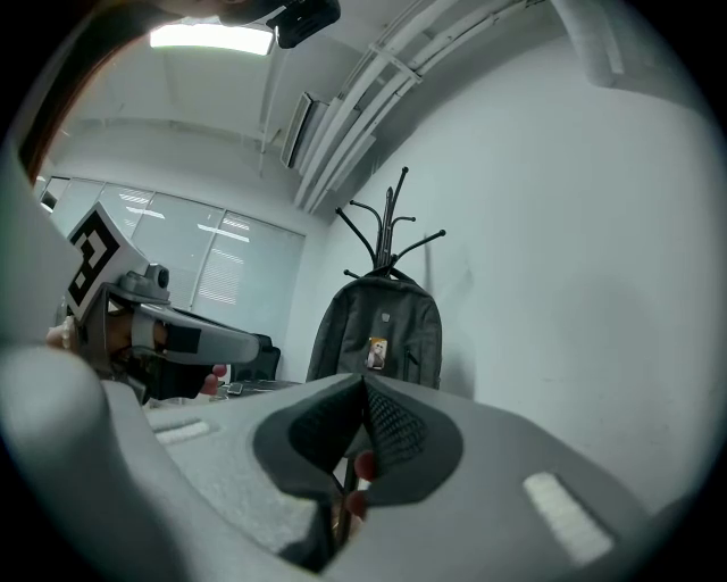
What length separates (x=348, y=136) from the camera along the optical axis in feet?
4.18

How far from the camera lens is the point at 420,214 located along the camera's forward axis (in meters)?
0.85

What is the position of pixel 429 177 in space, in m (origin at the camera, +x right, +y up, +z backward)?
(0.372, 0.641, -0.849)

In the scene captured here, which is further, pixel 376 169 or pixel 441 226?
pixel 376 169

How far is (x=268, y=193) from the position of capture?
205.8cm

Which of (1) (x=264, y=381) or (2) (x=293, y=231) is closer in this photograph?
(1) (x=264, y=381)

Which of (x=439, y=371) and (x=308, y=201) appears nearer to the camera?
(x=439, y=371)

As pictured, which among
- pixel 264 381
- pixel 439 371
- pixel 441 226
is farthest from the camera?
pixel 264 381

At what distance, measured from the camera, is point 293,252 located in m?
2.15

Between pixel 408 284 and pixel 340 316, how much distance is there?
196 millimetres

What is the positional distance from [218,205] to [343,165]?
5.420 feet

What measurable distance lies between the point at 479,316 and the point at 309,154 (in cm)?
213.2

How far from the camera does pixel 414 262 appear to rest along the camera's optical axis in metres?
0.81

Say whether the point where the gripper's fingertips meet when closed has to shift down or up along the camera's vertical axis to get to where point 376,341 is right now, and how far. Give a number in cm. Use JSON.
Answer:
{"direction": "down", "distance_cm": 6.9}

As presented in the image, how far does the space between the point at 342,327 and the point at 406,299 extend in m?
0.18

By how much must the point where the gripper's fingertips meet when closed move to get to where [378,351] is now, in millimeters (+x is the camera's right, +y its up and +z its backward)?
(39, -91, -276)

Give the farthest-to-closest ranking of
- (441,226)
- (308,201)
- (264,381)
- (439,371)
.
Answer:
1. (308,201)
2. (264,381)
3. (441,226)
4. (439,371)

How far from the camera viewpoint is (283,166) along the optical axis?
2.22 metres

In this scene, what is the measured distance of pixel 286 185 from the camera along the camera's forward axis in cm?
222.1

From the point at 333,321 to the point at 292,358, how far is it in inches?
70.96

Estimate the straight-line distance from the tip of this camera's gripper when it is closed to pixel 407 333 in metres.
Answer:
0.34

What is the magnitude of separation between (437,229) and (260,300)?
1.94m

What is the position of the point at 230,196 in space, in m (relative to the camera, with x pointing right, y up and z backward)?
(-1.776, 1.232, -1.750)

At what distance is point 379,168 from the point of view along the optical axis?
59.02 inches

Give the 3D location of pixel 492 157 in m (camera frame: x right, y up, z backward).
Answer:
(0.549, 0.569, -0.526)

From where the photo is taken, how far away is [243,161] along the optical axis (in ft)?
6.15

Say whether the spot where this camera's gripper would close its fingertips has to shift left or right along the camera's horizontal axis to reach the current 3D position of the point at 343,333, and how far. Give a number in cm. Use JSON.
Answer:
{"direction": "left", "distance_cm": 4.5}
